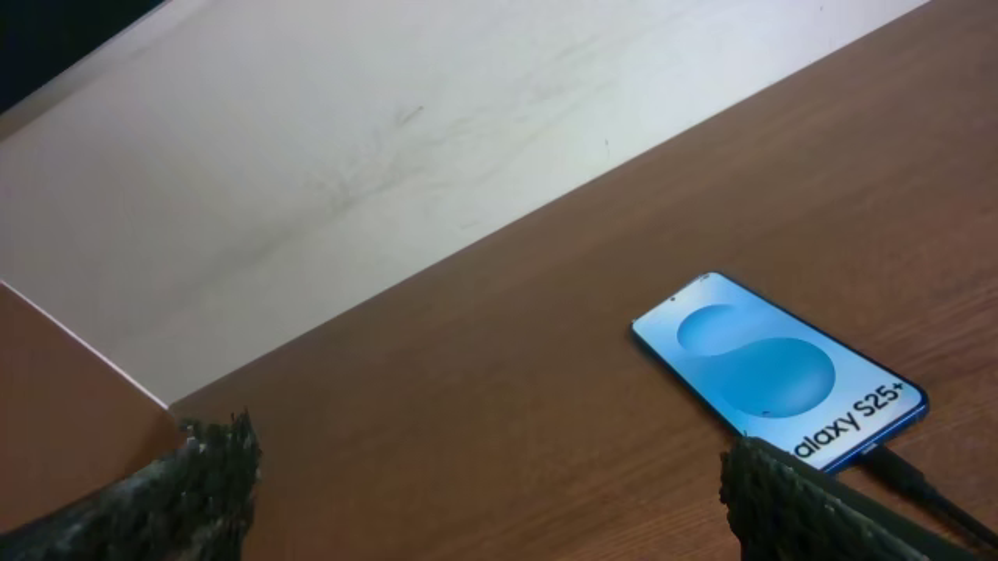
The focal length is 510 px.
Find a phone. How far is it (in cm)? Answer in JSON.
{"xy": [796, 390], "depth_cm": 25.7}
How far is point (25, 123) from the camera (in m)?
0.534
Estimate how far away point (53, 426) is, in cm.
59.2
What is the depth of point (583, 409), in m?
0.326
